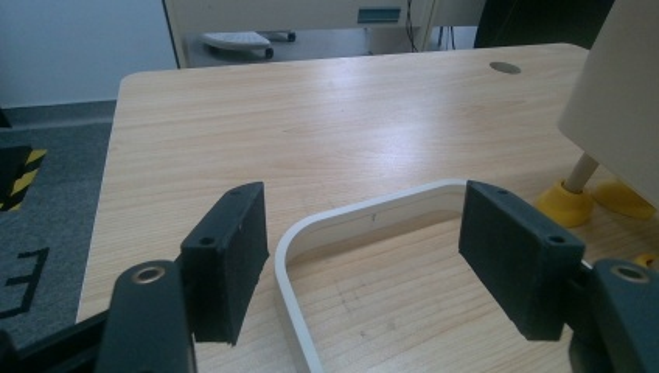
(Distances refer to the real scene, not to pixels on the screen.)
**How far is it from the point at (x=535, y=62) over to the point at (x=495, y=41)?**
1.006 metres

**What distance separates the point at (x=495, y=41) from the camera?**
1.415 metres

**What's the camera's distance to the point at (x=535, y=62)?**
0.563 metres

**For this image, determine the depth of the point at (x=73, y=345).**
0.058 metres

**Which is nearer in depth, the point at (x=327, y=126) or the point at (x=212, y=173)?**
the point at (x=212, y=173)

